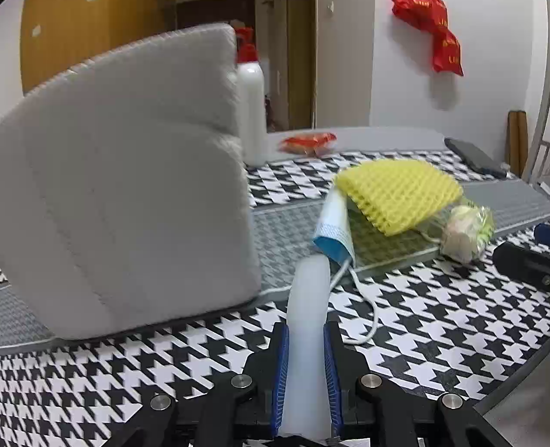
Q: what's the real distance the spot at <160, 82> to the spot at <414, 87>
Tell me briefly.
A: The spot at <160, 82> and the spot at <414, 87> sit about 155.0 cm from each other.
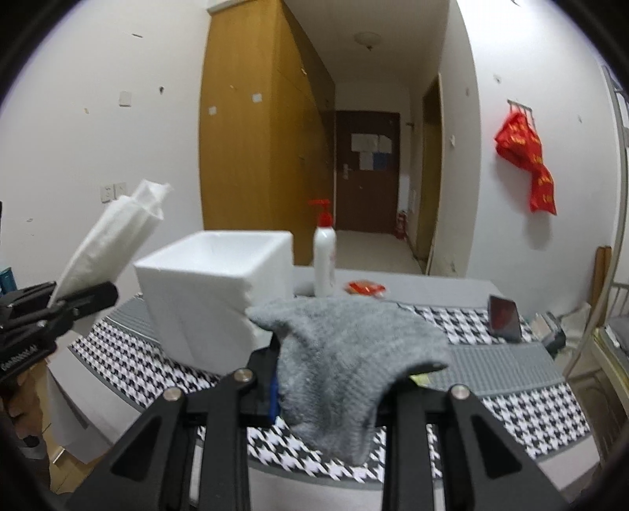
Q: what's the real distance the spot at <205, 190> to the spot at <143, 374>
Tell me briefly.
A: The spot at <205, 190> and the spot at <143, 374> sit about 160.0 cm from each other.
